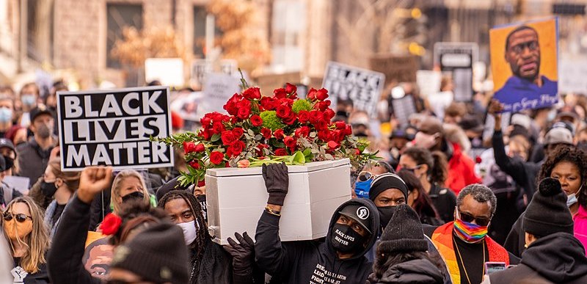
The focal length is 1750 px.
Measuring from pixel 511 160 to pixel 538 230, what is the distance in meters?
6.80

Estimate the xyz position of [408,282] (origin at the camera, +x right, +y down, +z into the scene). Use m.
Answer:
(0.52, 0.64, 7.92)

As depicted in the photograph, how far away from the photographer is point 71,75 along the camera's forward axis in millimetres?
43437

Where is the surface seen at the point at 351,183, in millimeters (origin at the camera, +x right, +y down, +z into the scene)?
(433, 311, 12992)

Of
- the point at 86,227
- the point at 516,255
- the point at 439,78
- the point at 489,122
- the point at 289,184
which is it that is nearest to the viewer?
the point at 86,227

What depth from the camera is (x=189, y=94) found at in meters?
27.8

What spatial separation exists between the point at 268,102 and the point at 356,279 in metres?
1.38

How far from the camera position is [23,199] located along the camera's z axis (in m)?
11.2

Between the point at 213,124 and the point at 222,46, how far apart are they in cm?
4895

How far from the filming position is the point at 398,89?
33502 millimetres

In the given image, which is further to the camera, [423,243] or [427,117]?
[427,117]

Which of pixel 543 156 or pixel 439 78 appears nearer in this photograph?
pixel 543 156

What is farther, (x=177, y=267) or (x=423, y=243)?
(x=423, y=243)

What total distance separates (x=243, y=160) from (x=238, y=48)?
160 ft

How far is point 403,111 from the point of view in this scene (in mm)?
27512

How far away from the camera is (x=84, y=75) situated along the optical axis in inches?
2419

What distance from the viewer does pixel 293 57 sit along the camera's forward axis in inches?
2463

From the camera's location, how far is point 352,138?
10.8 metres

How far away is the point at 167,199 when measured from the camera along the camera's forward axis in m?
10.4

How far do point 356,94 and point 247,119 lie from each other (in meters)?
15.2

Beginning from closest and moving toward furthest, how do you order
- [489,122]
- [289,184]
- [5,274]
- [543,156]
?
[5,274] < [289,184] < [543,156] < [489,122]

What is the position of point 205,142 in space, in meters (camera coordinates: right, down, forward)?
(-0.52, 0.00, 10.29)

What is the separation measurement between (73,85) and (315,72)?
30.8m
